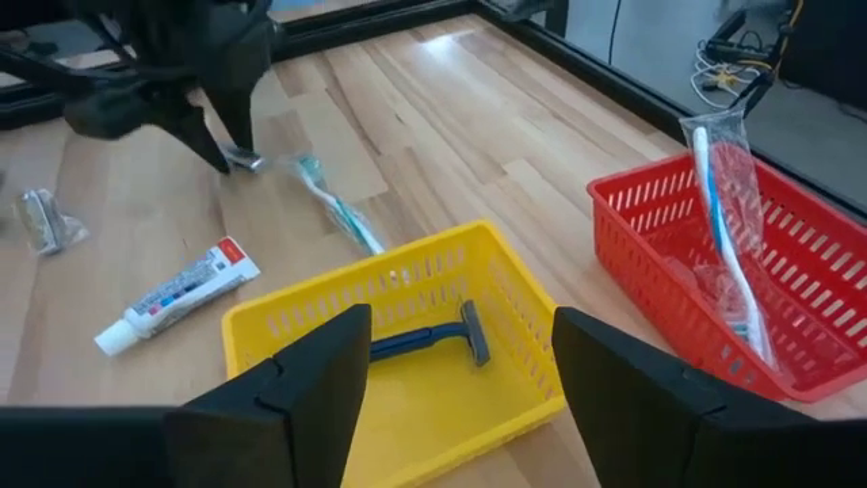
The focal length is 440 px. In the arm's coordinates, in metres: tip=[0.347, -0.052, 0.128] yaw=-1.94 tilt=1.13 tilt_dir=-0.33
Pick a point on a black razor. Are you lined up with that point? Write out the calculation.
Black razor: at (434, 338)
Where the gripper would land if it went straight down: (475, 447)
Offset right in the image: about -0.018 m
Offset up in the image: about 0.074 m
Image right, in the arm's axes = (cos(yaw), sin(yaw)) = (cos(-1.94), sin(-1.94)) = (-0.361, -0.933)
Image up, in the arm's axes = (-sin(yaw), cos(yaw)) = (0.933, -0.361)
Move = offset right * image right + offset up * image up = -0.018 * (-0.361, -0.933) + 0.074 * (0.933, -0.361) = (0.076, -0.010) m
Goal = tip + move = (0.347, -0.052) + (0.076, -0.010) = (0.423, -0.062) m
Length of the move = sqrt(0.076^2 + (-0.010)^2) = 0.077 m
Lined up (within 0.02 m)? 0.077 >= 0.02, so no
